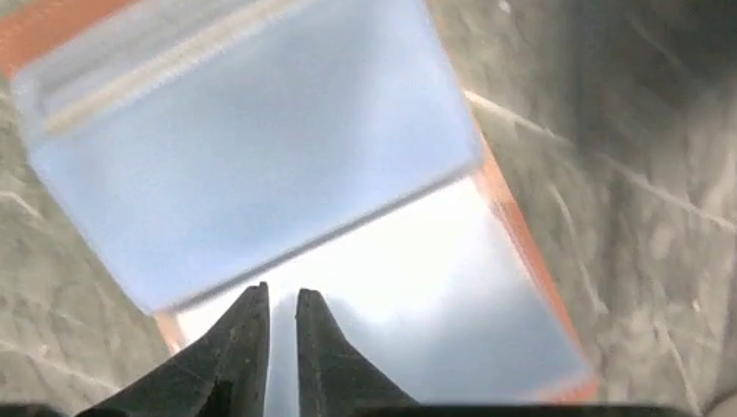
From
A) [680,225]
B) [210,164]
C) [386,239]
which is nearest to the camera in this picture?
[210,164]

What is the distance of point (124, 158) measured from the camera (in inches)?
5.56

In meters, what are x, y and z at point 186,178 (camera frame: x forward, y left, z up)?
(0.146, 0.043, 0.007)

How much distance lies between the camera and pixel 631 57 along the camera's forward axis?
0.176 m

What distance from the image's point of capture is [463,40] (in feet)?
0.555

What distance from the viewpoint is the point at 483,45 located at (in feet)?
0.558

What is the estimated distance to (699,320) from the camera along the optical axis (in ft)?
0.667

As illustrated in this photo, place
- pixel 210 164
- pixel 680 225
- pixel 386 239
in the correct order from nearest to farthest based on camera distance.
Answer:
pixel 210 164 → pixel 386 239 → pixel 680 225

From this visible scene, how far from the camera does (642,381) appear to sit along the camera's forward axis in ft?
0.681

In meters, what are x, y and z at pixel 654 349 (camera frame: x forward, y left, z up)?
(0.204, -0.088, -0.044)

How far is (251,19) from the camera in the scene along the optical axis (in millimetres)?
139

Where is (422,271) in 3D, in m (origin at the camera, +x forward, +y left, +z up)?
(0.174, -0.014, -0.017)

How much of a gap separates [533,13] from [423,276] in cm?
7.4

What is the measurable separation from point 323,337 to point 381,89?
0.211 ft

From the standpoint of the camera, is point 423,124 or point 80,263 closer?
point 423,124

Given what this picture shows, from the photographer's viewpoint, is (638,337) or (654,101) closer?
(654,101)

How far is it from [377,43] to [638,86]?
79mm

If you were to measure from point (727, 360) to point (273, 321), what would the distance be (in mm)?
144

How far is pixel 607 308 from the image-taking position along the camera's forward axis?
0.198 metres

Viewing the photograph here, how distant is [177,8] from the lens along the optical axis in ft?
0.471

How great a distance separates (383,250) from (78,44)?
0.301 ft

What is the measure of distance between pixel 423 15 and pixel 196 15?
5.1cm

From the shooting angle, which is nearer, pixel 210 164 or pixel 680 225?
pixel 210 164
